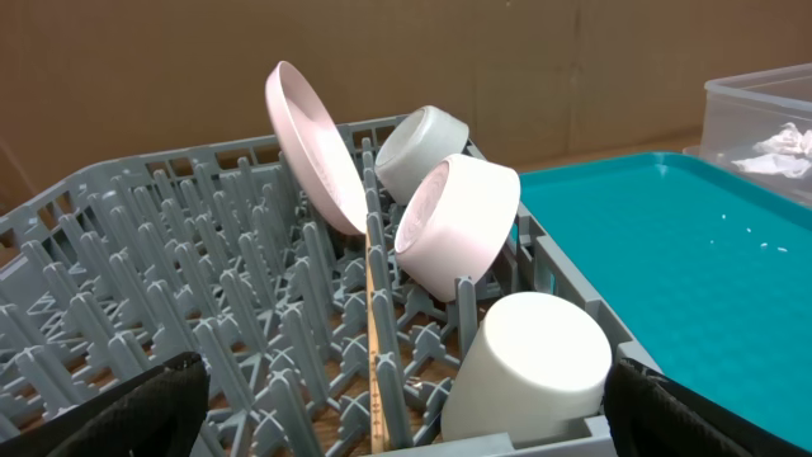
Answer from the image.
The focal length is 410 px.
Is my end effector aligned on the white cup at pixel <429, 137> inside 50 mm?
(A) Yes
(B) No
A
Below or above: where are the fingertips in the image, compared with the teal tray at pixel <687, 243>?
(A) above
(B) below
B
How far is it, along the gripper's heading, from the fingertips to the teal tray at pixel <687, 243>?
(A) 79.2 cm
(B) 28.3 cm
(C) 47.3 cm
B
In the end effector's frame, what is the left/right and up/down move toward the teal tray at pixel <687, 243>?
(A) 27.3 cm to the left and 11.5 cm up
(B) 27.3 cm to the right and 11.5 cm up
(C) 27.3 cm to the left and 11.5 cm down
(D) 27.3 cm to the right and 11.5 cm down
D
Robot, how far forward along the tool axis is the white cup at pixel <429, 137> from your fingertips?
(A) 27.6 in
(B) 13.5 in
B
